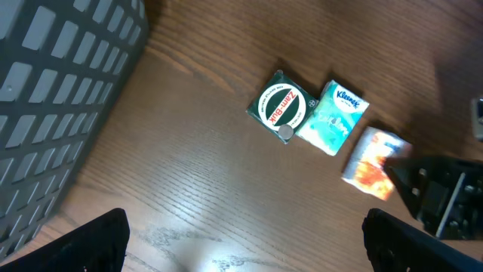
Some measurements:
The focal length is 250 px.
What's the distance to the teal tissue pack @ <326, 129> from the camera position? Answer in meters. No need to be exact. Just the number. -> 0.28
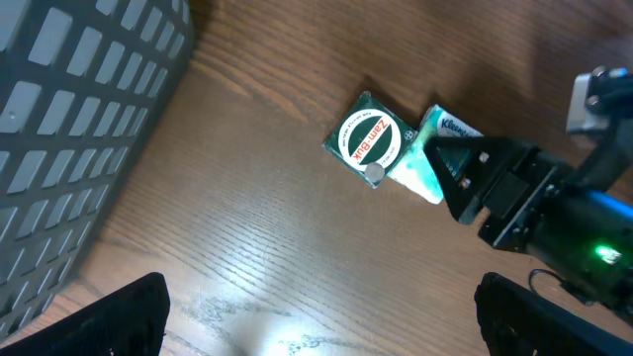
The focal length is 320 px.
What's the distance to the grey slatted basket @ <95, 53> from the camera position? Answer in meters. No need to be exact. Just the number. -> 0.17
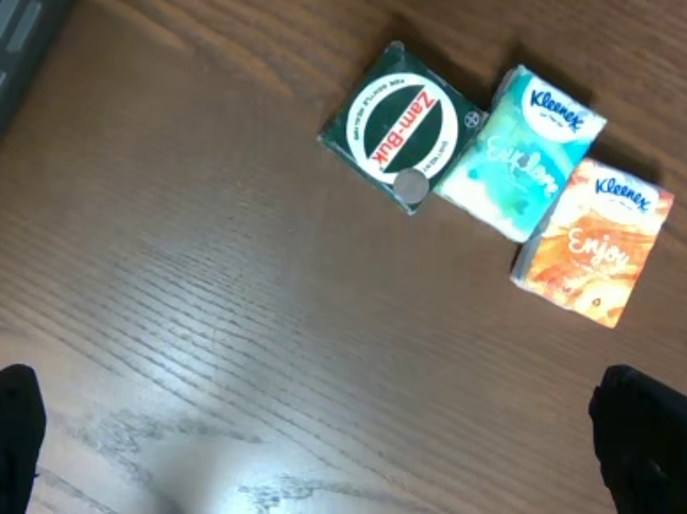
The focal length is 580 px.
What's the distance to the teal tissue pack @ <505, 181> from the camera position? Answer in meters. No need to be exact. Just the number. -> 0.28
